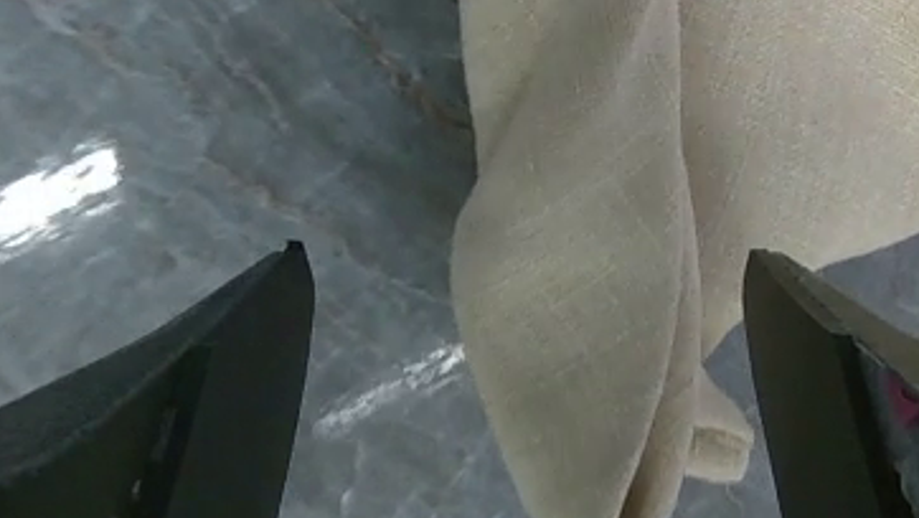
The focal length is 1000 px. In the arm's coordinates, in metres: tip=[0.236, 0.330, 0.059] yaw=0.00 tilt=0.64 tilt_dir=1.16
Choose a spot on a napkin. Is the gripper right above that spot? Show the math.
Napkin: at (608, 366)
Going straight down, the gripper lands at: (502, 242)
Offset right in the image ≈ 0.015 m
Offset up in the image ≈ -0.019 m
Image right, in the arm's axes = (cos(yaw), sin(yaw)) = (cos(0.00), sin(0.00)) = (1.000, 0.000)
Image up, in the arm's axes = (-sin(yaw), cos(yaw)) = (0.000, 1.000)
Move = offset right × image right + offset up × image up = 0.015 × (1.000, 0.000) + (-0.019) × (0.000, 1.000) = (0.015, -0.019) m
Target = tip + move = (0.236, 0.330) + (0.015, -0.019) = (0.251, 0.311) m
Length of the move = √(0.015² + (-0.019)²) = 0.024 m
Lined up (within 0.02 m)? 0.024 ≥ 0.02, so no
